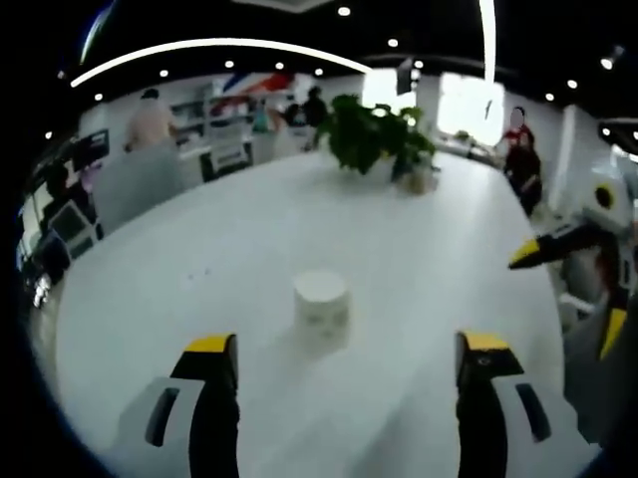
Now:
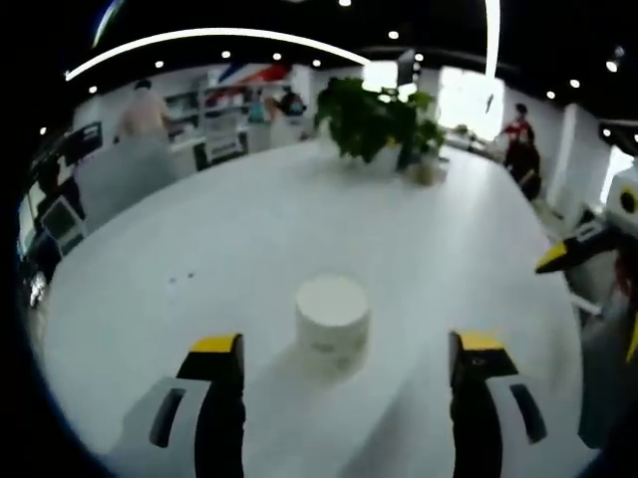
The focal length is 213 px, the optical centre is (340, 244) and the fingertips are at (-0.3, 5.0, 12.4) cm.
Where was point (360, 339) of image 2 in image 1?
[344, 317]
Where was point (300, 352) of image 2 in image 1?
[298, 335]
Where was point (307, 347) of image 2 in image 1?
[304, 328]
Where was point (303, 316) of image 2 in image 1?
[299, 296]
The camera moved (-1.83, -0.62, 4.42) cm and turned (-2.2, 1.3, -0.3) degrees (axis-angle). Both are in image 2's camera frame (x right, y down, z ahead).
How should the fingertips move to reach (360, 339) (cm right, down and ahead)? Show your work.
Same point in image 1: (344, 317)
Lens distortion: too large to triangulate
Depth by eye ≈ 14.3 cm
Right of the camera ≈ 1.4 cm
Down from the camera ≈ 6.8 cm
From the fingertips = (right, down, depth) − fingertips = (1.4, 6.8, 14.3) − (-0.3, 5.0, 12.4) = (1.7, 1.8, 1.9) cm
If I closed now, would that point be between the fingertips? no
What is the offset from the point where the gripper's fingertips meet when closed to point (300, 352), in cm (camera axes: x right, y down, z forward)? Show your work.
Same point in image 1: (298, 335)
Lens distortion: too large to triangulate
Depth by eye ≈ 18.6 cm
Right of the camera ≈ -3.9 cm
Down from the camera ≈ 10.4 cm
From the fingertips = (right, down, depth) − fingertips = (-3.9, 10.4, 18.6) − (-0.3, 5.0, 12.4) = (-3.6, 5.4, 6.2) cm
If I closed now, would that point be between the fingertips? no
